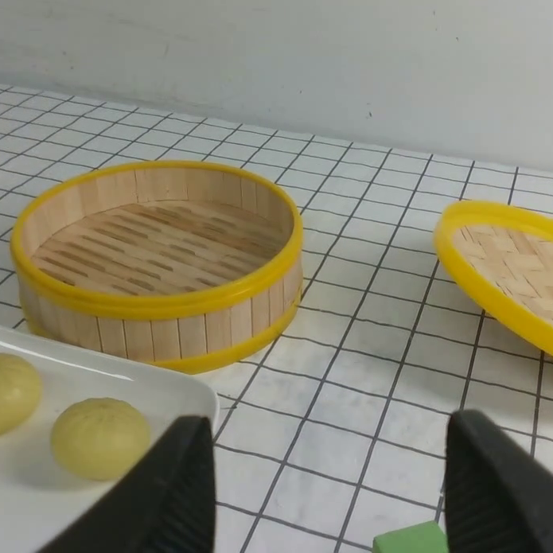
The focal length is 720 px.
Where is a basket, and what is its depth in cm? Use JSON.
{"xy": [158, 241], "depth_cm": 61.3}
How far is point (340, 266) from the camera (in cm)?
63.6
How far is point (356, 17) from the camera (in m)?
0.787
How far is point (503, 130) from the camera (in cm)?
80.0
